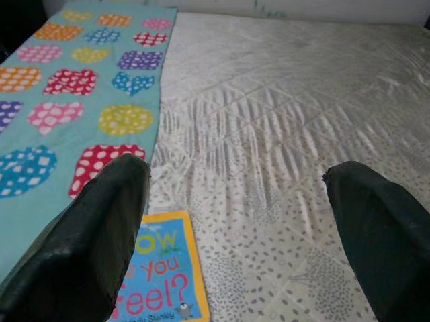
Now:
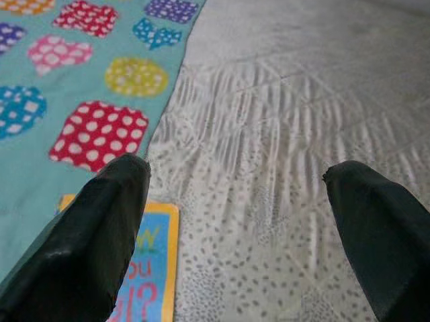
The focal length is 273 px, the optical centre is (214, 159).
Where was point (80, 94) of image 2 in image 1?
[82, 142]
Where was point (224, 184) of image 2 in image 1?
[220, 186]
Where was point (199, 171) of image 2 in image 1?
[197, 180]
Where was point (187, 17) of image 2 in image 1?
[155, 64]
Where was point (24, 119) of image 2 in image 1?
[40, 172]
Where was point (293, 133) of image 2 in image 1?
[267, 134]
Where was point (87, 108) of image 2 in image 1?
[90, 152]
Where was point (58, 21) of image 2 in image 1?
[48, 90]
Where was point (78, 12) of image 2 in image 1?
[63, 79]
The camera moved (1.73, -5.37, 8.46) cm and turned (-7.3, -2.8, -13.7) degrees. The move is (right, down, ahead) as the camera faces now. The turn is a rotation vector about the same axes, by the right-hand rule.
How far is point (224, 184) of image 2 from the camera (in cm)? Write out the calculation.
Same point in image 1: (220, 186)
Lens distortion: small
Corrected for the turn = (220, 186) rotated by (7.3, 2.8, 13.7) degrees = (231, 154)
Disparity in y = 154 − 184 = -30 px
Pixels from centre = 154 − 159 = -5 px
Depth = (focal length × move down − pixels from centre × move ahead) ÷ disparity = (273 × (-5.37) − (-5) × 8.46) ÷ (-30) = (-1466.01 − (-42.3)) ÷ (-30) = -1423.71 ÷ (-30) = 47.5 cm
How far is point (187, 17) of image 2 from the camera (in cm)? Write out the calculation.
Same point in image 1: (155, 64)
Lens distortion: small
Corrected for the turn = (155, 64) rotated by (7.3, 2.8, 13.7) degrees = (195, 14)
Disparity in x = 195 − 187 = 8 px, too small to triangulate
Depth by eye ≈ 77.4 cm
